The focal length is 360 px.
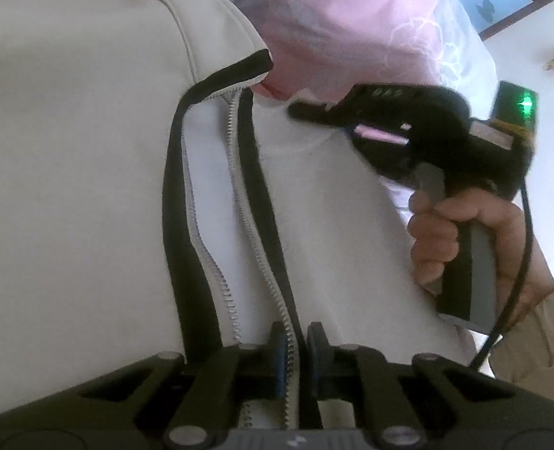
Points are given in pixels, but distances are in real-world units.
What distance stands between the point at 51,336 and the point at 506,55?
7.132 feet

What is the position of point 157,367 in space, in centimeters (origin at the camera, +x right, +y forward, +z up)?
(-3.1, 8.6, -3.6)

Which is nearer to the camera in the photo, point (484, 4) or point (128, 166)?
point (128, 166)

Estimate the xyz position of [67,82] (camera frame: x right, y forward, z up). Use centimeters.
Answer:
(-8.8, 12.6, 6.1)

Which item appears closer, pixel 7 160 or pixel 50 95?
pixel 7 160

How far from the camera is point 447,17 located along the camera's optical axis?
337 mm

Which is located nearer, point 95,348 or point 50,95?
point 95,348

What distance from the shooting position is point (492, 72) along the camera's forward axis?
0.403 m

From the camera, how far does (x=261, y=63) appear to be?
21.8 cm

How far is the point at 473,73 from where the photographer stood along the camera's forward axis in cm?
36.7

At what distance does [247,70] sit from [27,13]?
0.136 meters

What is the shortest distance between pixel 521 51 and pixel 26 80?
85.06 inches

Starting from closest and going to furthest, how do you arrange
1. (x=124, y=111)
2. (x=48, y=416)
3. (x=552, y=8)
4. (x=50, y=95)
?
(x=48, y=416)
(x=50, y=95)
(x=124, y=111)
(x=552, y=8)

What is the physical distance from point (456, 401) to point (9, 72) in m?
0.175

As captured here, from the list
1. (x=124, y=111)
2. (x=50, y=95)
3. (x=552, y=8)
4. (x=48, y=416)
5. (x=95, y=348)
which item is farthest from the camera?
(x=552, y=8)

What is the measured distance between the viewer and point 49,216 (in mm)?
104

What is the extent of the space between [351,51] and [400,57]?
49 mm

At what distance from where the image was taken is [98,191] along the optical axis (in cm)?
12.4

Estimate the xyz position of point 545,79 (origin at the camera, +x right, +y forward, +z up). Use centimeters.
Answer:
(133.1, 135.6, 76.3)

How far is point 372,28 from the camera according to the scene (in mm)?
292

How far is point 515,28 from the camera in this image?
5.023ft

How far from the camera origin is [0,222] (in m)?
0.088

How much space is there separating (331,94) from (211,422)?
13.50 inches
